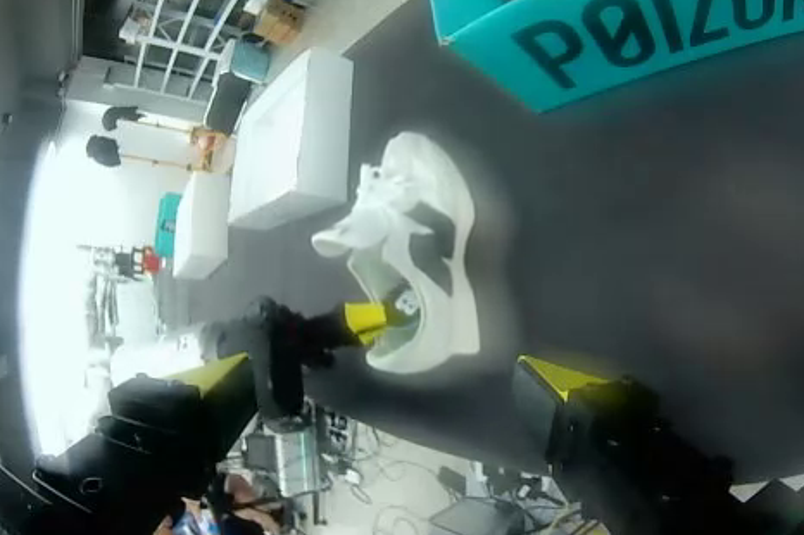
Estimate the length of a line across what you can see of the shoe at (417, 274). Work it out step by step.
Real size ≈ 23.7 cm
Edges: (367, 166), (454, 352)
Size in the image = √((454 − 367)² + (352 − 166)²) = 205 px
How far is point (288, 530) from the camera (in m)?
1.944
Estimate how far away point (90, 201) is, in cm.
332.2
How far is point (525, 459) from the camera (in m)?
0.314
